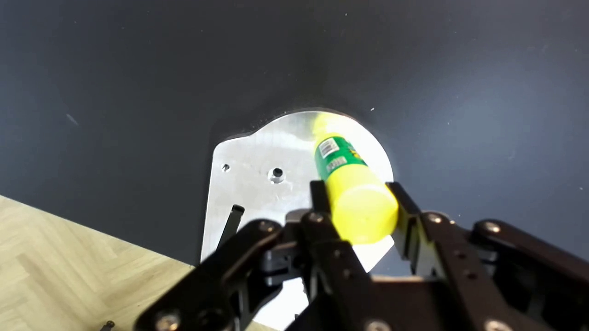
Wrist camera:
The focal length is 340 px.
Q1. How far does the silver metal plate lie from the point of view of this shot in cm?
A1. 31.1 centimeters

